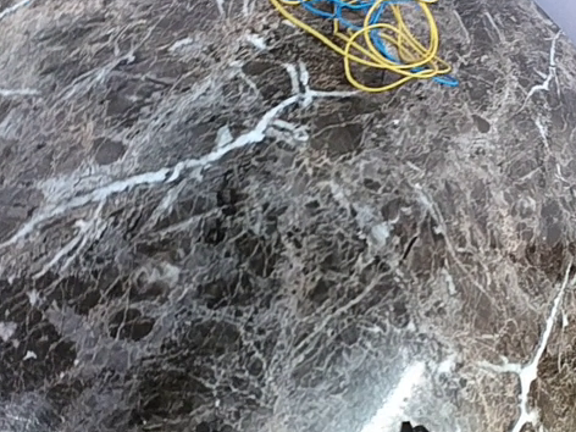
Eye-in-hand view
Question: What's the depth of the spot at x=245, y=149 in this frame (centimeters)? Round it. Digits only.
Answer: 21

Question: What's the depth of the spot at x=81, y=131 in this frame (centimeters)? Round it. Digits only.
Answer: 19

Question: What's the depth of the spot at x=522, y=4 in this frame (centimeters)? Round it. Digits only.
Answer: 39

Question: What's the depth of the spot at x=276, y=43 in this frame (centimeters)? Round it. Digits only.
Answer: 25

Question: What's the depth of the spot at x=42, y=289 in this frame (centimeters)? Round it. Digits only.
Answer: 16

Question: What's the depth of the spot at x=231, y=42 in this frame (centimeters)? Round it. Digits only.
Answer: 24

